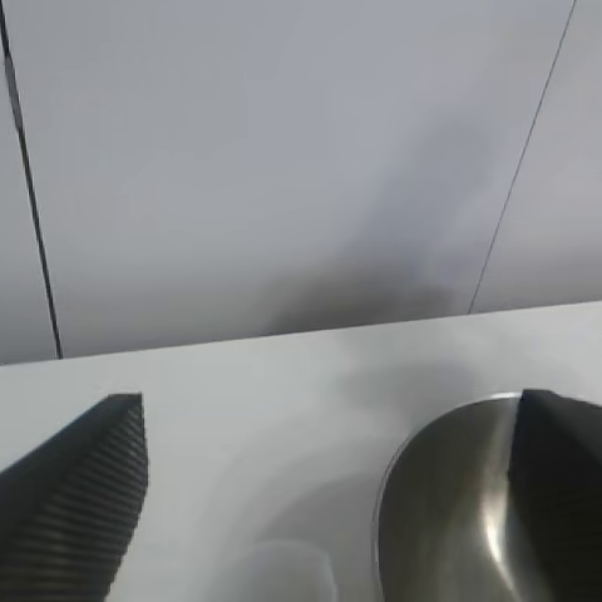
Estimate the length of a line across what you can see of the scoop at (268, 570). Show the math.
Actual size ≈ 5.7 cm
Opposite edges: (226, 570), (331, 570)
Size in pixels = 331 − 226 = 105 px
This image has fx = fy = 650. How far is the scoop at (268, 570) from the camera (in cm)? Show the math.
Distance = focal length × actual size / size in pixels = 650 × 5.7 / 105 = 35.3 cm
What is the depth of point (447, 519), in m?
0.355
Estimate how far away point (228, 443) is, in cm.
42.0
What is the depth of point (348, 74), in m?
0.460
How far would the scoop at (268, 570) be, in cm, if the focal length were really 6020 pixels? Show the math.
Distance = focal length × actual size / size in pixels = 6020 × 5.7 / 105 = 326.8 cm
